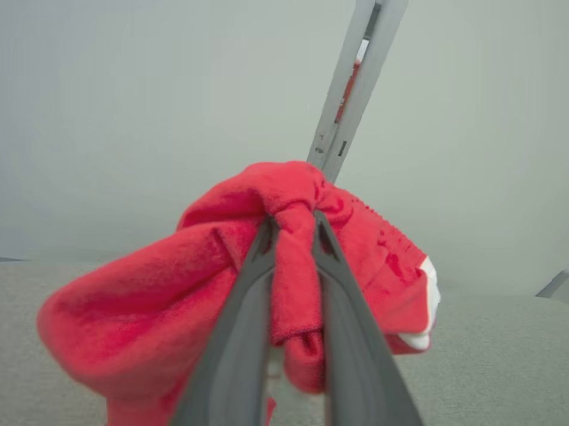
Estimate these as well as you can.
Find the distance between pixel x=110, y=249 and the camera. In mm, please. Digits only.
649
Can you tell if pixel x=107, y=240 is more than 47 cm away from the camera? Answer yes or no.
yes
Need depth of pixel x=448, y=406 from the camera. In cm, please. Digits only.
32.4
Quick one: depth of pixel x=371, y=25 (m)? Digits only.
0.479
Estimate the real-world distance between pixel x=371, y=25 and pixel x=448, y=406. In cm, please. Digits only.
56.5
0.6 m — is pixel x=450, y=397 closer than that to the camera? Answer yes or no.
yes
